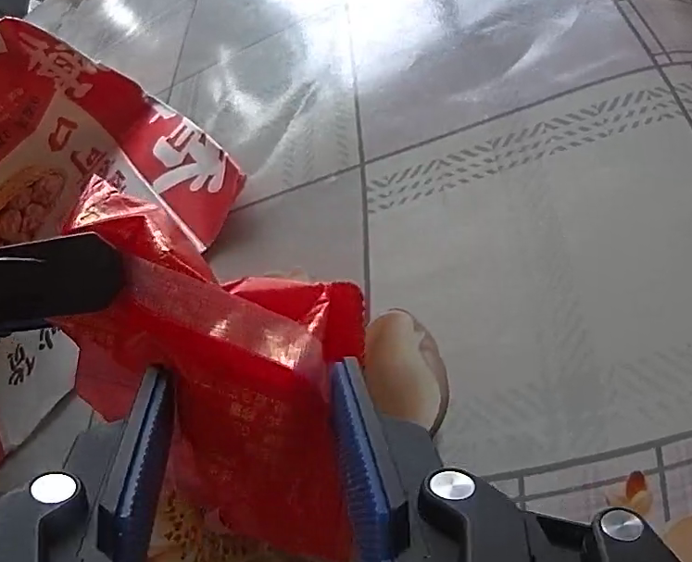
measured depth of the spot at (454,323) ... 4.8 inches.
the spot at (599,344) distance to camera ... 4.3 inches.
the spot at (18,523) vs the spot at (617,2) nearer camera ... The spot at (18,523).
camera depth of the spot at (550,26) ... 6.2 inches.
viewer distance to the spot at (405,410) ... 4.6 inches.
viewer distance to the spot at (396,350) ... 4.9 inches.
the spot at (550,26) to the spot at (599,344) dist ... 4.1 inches.
